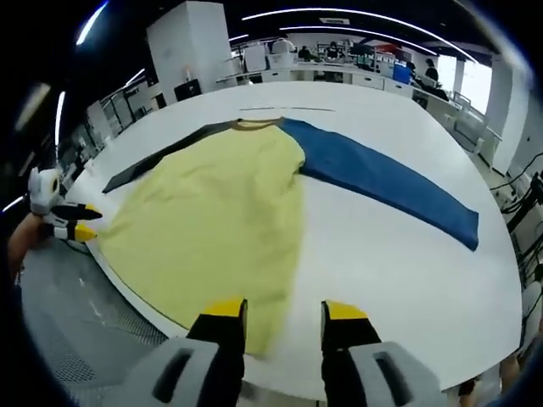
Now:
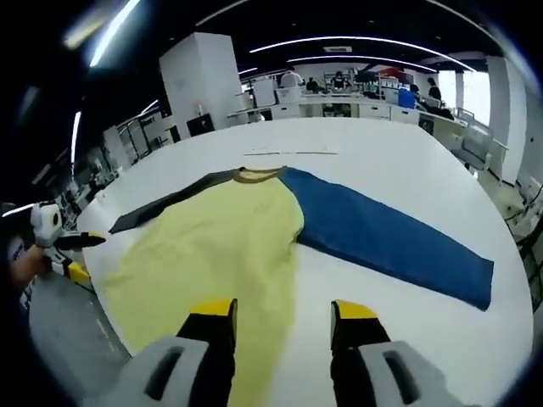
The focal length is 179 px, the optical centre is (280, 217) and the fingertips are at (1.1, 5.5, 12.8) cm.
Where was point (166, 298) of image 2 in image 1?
[170, 235]
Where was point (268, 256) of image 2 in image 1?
[273, 184]
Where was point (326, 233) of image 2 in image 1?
[326, 167]
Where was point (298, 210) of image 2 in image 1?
[298, 149]
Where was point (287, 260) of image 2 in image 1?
[291, 188]
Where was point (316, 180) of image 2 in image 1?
[313, 128]
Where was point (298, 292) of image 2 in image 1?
[304, 213]
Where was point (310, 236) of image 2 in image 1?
[311, 169]
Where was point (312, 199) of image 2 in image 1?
[311, 141]
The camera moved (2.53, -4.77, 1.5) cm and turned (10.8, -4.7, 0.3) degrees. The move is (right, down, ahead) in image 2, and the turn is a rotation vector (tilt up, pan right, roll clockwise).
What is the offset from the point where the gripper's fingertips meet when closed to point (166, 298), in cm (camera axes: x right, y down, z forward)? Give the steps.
Match in image 1: (170, 235)
Lens distortion: too large to triangulate
Depth by eye ≈ 19.4 cm
Right of the camera ≈ -15.8 cm
Down from the camera ≈ 11.1 cm
From the fingertips = (right, down, depth) − fingertips = (-15.8, 11.1, 19.4) − (1.1, 5.5, 12.8) = (-16.9, 5.6, 6.6) cm
Between the fingers? no
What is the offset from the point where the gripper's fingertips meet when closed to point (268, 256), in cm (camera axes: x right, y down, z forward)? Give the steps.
Match in image 1: (273, 184)
Lens distortion: small
Without the rotation = (273, 184) rotated by (-10.8, 4.7, -0.3) degrees = (288, 218)
Disparity in y = 218 − 256 = -38 px
Pixels from centre = 218 − 217 = 1 px
Depth = (focal length × move down − pixels from centre × move ahead) / disparity = (179 × (-4.77) − 1 × 1.5) / (-38) = (-853.83 − 1.5) / (-38) = -855.33 / (-38) = 22.5 cm
Right of the camera = (x − centre x) × depth / focal length = (268 − 280) × 22.5 / 179 = -1.5 cm
Down from the camera = (y − centre y) × depth / focal length = (256 − 217) × 22.5 / 179 = 4.9 cm
From the fingertips = (right, down, depth) − fingertips = (-1.5, 4.9, 22.5) − (1.1, 5.5, 12.8) = (-2.6, -0.6, 9.7) cm
Between the fingers? no
